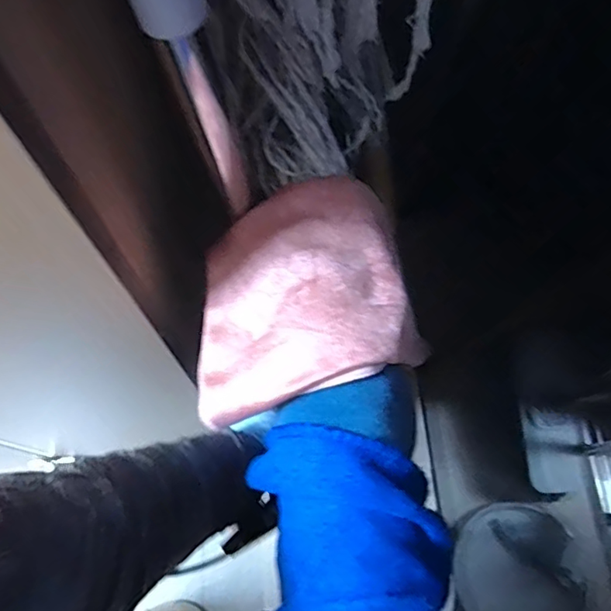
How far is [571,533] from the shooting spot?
3.385 feet

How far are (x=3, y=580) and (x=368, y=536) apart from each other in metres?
0.15

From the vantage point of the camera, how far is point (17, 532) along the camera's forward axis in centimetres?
24.9

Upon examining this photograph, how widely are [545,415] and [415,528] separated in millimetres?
893

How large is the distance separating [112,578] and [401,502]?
0.606 feet

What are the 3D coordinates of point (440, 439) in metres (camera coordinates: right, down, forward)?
(0.273, 0.270, 1.094)

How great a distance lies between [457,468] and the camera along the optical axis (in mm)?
1086

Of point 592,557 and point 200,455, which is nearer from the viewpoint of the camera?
point 200,455

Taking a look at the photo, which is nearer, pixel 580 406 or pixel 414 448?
pixel 580 406

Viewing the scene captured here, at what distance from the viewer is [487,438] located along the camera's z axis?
1.06m

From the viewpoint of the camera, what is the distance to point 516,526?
3.523 feet

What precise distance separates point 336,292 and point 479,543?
1.00 meters

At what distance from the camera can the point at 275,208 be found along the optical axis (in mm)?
273

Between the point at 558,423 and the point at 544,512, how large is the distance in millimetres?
187

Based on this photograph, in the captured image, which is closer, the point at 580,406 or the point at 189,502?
the point at 189,502

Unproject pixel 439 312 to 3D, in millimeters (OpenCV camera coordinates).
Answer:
(253, 14, 1022)

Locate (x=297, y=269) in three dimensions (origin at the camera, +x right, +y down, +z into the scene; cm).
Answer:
(-0.4, -1.7, 26.1)

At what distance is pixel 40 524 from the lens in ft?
0.87

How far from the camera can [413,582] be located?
0.22 metres

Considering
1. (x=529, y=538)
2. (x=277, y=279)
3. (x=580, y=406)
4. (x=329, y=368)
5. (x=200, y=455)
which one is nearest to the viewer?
(x=329, y=368)

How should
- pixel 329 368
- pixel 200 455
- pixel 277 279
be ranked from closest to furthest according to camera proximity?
pixel 329 368
pixel 277 279
pixel 200 455

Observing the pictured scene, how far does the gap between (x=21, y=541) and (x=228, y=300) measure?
14.7 centimetres

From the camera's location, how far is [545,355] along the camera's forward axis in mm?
983
